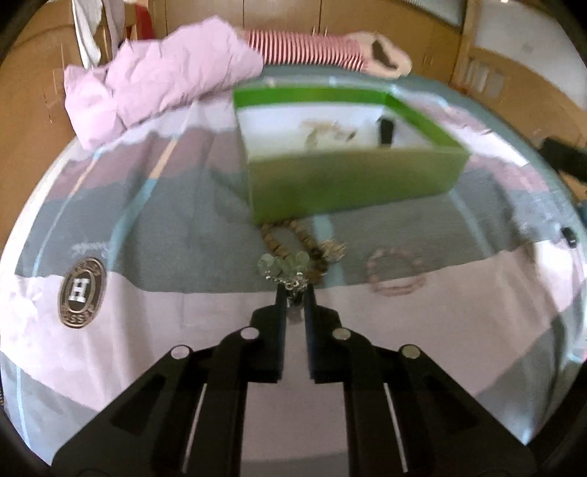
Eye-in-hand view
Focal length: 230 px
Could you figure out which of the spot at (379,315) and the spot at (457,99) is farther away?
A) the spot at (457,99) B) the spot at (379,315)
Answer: A) the spot at (457,99)
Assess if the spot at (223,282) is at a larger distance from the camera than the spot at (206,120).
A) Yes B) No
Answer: B) No
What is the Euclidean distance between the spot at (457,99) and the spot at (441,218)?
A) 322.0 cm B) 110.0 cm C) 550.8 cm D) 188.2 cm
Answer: B) 110.0 cm
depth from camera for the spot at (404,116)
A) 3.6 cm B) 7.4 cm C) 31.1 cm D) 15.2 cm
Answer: C) 31.1 cm
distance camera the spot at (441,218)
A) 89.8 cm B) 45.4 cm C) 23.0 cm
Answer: C) 23.0 cm
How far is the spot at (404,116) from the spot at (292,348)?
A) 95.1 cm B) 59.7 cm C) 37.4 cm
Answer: C) 37.4 cm
